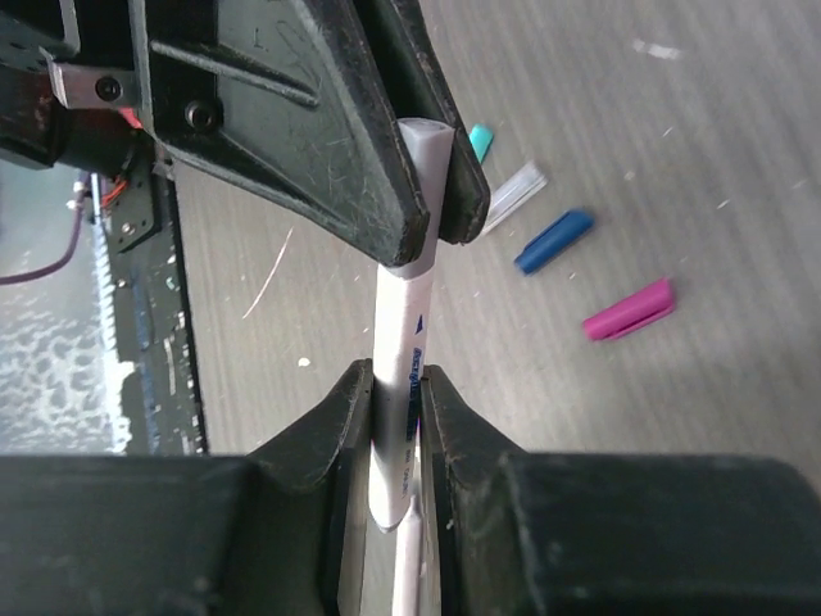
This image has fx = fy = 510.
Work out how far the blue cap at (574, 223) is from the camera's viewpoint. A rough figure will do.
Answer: 0.24 m
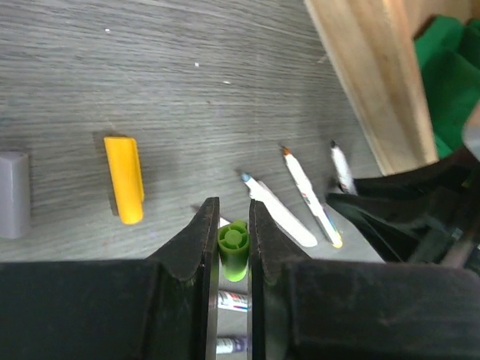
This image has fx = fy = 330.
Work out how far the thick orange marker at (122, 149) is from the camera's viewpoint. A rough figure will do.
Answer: 0.14 m
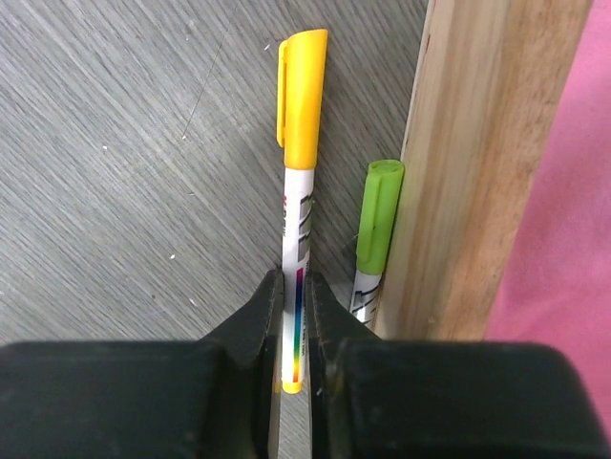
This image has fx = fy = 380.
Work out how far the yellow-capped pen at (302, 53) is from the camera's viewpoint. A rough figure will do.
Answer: 0.11 m
